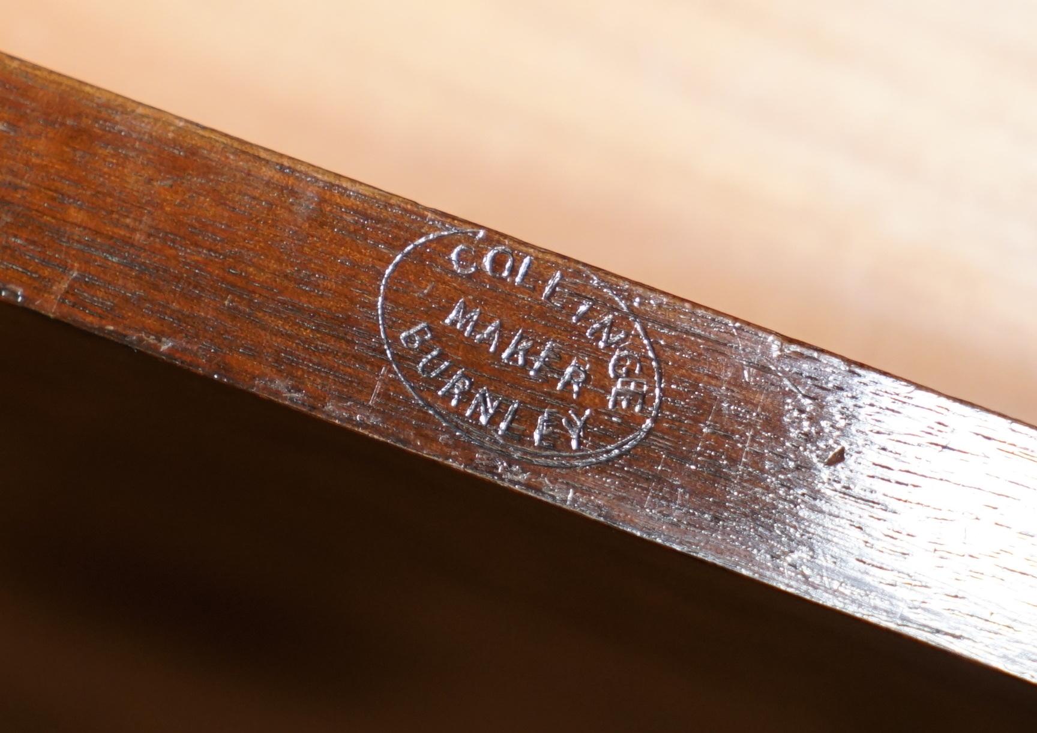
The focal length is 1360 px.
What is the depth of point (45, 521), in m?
0.10
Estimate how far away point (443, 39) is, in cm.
10.8
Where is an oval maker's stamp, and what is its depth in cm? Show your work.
Position in the image: (518, 350)
Edge pixels: (386, 276), (652, 425)
Size in pixels = √((652 − 386)² + (425 − 276)²) = 305 px
Physical size ≈ 1.9 cm
Distance from the camera = focal length × physical size ÷ size in pixels = 1360 × 1.9 ÷ 305 = 8.5 cm
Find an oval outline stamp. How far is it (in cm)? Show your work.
Position in the image: (491, 436)
Edge pixels: (387, 266), (636, 445)
Size in pixels = √((636 − 387)² + (445 − 266)²) = 307 px
Physical size ≈ 1.9 cm
Distance from the camera = focal length × physical size ÷ size in pixels = 1360 × 1.9 ÷ 307 = 8.4 cm
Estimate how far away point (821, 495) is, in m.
0.08
